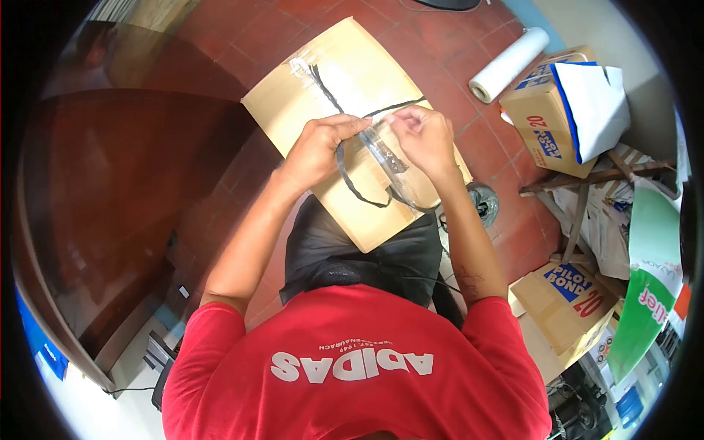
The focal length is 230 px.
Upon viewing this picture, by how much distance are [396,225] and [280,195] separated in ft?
0.866

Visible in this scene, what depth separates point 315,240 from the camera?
21.06 inches

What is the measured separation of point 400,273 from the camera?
19.15 inches

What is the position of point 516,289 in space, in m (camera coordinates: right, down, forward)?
(0.721, 0.261, 0.790)

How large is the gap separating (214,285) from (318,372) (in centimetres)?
19.3

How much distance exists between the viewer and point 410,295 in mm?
481

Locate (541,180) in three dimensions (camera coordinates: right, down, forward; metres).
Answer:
(0.672, -0.184, 0.588)

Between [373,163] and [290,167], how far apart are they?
195 millimetres

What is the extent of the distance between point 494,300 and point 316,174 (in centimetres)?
31.3

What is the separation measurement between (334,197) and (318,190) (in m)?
0.037

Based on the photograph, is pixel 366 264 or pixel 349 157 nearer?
pixel 349 157

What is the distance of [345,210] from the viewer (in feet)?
1.507

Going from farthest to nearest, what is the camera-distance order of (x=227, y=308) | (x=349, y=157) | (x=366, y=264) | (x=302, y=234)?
(x=302, y=234)
(x=366, y=264)
(x=349, y=157)
(x=227, y=308)

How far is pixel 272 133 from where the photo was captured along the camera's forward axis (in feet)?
1.337

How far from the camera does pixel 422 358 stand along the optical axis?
0.223m

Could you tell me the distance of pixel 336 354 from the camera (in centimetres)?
23.6

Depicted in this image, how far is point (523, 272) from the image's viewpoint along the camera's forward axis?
0.814 m

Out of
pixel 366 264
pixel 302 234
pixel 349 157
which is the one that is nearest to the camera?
pixel 349 157

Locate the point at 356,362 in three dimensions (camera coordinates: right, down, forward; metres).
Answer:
(0.001, 0.142, 0.214)

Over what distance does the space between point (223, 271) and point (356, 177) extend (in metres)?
0.295

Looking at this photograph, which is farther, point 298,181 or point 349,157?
point 349,157

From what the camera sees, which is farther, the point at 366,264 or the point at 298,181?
the point at 366,264

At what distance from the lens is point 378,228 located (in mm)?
470
